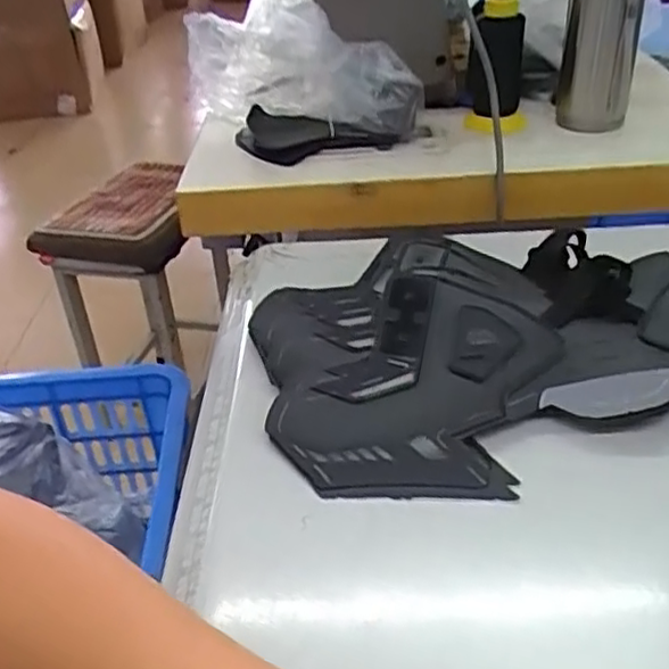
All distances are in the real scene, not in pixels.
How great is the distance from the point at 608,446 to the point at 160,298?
0.967 m

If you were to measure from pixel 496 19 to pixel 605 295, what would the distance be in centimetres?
39.0

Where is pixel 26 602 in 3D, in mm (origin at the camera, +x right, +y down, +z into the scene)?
(-118, 102, 283)

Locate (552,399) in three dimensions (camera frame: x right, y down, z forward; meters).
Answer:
(0.132, 0.040, 0.460)

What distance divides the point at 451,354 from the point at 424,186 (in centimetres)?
26.0

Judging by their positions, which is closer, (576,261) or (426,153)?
(576,261)

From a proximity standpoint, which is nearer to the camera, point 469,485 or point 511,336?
point 469,485

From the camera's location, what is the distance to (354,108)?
2.432ft

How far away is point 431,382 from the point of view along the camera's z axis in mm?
474

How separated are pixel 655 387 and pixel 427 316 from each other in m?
0.145

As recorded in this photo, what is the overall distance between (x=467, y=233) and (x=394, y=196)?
0.259 ft

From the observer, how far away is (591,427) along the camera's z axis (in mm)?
454

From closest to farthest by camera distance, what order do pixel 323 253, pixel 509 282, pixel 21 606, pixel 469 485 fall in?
1. pixel 21 606
2. pixel 469 485
3. pixel 509 282
4. pixel 323 253

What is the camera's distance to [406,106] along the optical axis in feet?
2.391

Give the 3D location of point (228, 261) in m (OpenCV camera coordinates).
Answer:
(-0.200, -0.138, 1.417)

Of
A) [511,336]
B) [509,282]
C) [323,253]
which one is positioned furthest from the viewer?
[323,253]

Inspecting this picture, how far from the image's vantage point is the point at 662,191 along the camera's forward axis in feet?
2.383

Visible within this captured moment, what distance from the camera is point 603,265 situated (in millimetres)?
523

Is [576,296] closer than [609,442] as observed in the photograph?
No

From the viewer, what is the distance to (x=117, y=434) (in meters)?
0.792

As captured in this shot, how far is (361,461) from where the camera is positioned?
0.438 meters

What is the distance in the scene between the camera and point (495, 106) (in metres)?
0.651

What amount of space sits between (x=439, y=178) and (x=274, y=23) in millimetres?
264
